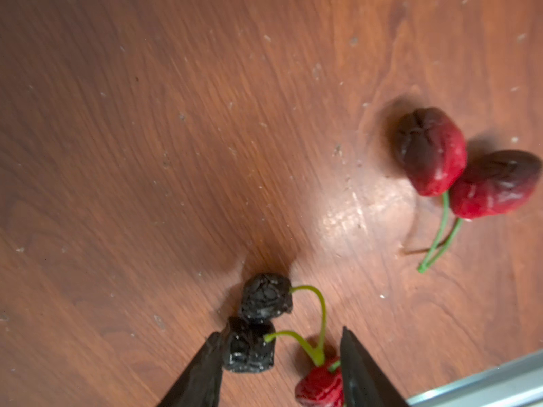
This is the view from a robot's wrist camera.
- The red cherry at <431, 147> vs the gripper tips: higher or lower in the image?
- Higher.
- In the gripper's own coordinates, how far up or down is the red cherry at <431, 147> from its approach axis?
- 6.8 centimeters up.
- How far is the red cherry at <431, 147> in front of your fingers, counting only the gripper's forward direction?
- 2.7 centimeters.
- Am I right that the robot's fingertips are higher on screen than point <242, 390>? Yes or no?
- Yes.
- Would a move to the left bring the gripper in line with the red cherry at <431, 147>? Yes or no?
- No.
